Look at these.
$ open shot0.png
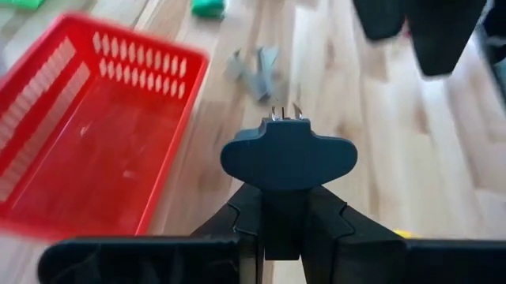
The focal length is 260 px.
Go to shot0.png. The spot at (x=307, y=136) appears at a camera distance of 2.7 in.
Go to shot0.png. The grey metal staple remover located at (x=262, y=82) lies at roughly 10.4 in from the camera.
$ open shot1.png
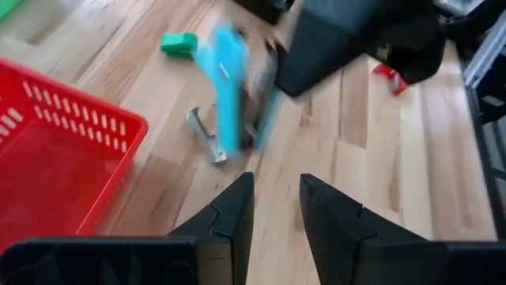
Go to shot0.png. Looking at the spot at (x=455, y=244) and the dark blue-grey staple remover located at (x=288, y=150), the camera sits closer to the spot at (x=455, y=244).
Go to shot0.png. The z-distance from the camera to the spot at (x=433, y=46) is 4.9 in.
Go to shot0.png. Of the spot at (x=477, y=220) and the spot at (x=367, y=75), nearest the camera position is the spot at (x=477, y=220).
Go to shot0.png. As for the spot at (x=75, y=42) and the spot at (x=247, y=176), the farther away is the spot at (x=75, y=42).
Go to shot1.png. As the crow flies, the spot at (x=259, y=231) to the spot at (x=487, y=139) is 16.6 in.
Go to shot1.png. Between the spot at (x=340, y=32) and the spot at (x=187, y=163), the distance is 7.0 in.
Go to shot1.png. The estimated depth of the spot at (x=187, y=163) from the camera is 9.5 in.
